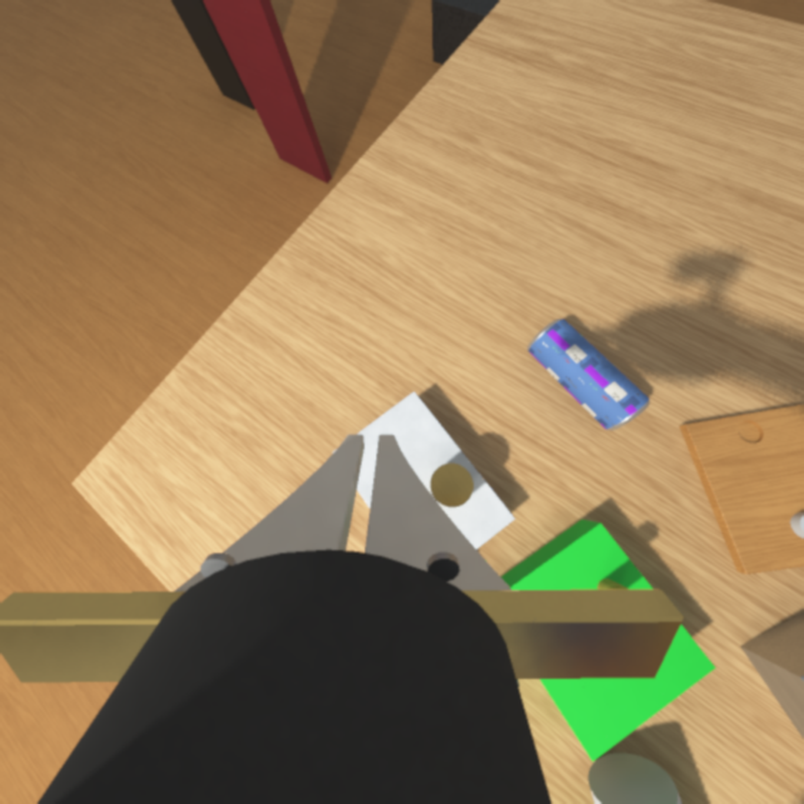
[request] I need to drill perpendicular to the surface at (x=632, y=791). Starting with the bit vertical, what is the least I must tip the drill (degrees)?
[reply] 90
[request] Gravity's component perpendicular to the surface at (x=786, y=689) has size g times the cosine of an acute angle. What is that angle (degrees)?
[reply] 90
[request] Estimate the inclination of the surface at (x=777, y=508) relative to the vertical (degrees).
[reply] 90
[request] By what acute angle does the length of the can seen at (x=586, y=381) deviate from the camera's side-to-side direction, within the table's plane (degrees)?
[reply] 53
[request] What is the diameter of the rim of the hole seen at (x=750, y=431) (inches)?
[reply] 1.0
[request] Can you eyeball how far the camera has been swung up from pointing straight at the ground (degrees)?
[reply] 16
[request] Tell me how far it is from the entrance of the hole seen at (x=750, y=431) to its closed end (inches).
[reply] 0.2
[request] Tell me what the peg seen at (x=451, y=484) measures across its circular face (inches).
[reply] 1.6
